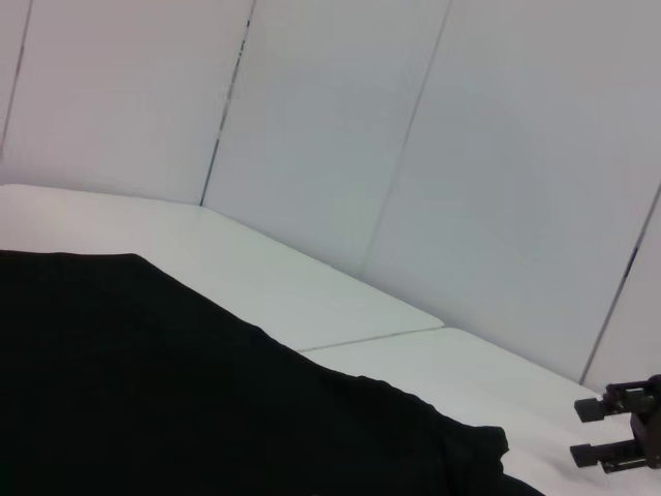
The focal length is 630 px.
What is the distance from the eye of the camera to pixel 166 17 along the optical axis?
1.045 metres

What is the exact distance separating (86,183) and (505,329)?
701 millimetres

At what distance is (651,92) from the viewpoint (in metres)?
0.816

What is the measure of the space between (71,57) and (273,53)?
342 millimetres

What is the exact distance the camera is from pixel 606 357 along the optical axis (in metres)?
0.842

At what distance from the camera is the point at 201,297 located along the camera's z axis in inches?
27.65

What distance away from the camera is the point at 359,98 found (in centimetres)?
104.2

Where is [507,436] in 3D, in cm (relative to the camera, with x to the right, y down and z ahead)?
(17.4, 17.5, 59.9)

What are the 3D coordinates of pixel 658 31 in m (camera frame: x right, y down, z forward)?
(0.428, -0.282, 0.811)

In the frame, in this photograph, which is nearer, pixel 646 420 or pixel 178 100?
pixel 646 420

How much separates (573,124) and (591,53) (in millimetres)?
96

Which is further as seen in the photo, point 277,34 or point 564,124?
point 277,34

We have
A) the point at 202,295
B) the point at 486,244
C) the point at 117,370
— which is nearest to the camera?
the point at 117,370

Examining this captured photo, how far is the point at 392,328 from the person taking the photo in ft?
2.729

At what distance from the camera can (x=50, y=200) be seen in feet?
2.979

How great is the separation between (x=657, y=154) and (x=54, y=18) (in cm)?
85.6

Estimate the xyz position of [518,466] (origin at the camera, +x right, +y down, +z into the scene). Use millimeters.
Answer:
(167, 184, 544)

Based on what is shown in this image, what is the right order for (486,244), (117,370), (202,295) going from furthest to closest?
(486,244) → (202,295) → (117,370)

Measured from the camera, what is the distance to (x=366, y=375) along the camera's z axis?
0.639m

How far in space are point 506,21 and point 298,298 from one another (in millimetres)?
501

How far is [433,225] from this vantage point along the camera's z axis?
0.972m

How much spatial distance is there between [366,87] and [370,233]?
0.240 m
